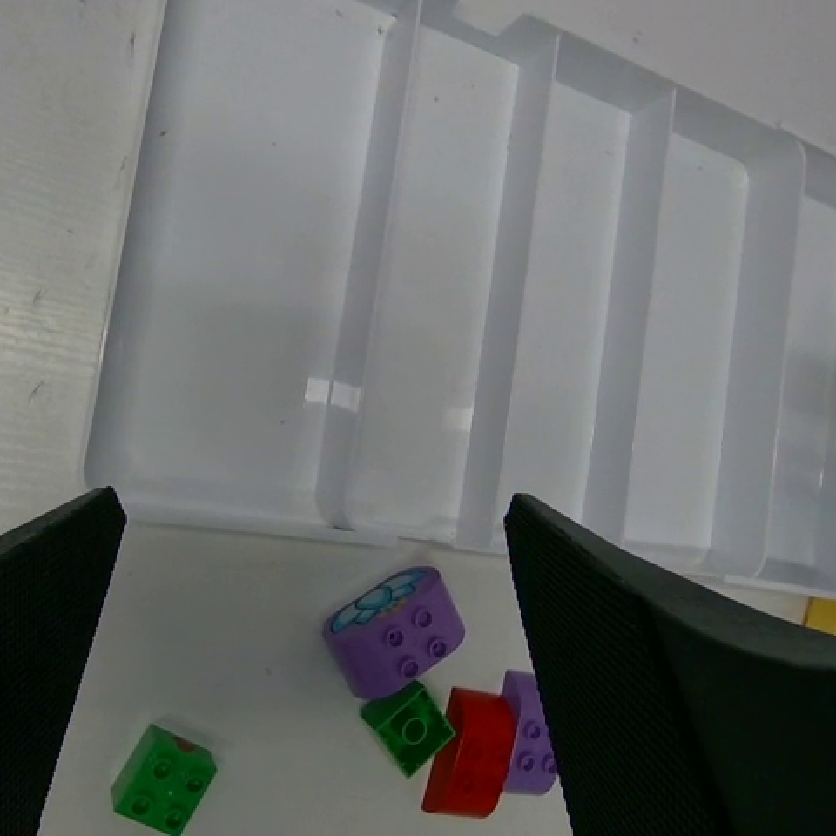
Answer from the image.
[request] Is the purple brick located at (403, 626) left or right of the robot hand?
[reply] Right, judging by the image.
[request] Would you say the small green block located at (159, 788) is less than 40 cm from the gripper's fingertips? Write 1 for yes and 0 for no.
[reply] 1
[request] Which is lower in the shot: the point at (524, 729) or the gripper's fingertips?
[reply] The point at (524, 729) is lower in the shot.
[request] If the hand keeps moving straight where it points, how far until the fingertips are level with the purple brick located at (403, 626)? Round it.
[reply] The purple brick located at (403, 626) is 4 cm ahead.
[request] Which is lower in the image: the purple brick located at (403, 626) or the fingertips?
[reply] The purple brick located at (403, 626) is lower in the image.
